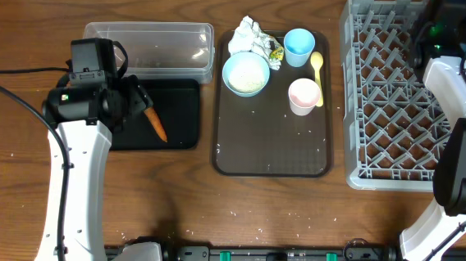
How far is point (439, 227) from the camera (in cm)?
55.9
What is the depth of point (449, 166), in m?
0.496
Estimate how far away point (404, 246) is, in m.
0.669
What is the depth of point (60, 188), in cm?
42.8
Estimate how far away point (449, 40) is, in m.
0.666
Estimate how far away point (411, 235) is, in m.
0.654
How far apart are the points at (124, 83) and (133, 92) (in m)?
0.021
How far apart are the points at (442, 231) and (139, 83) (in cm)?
56.4
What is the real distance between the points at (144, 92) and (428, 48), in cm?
50.8
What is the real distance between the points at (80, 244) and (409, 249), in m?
0.531
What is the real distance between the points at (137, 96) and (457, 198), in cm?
52.4
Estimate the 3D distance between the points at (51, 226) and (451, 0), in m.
0.663
